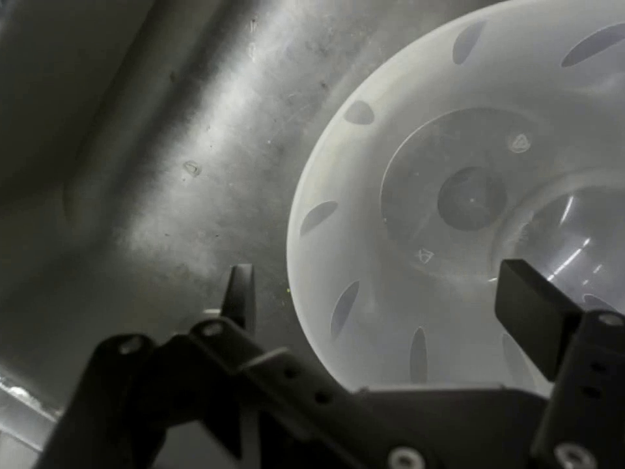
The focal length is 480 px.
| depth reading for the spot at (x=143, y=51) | 248 mm |
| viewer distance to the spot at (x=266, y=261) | 301 mm |
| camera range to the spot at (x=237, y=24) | 251 mm |
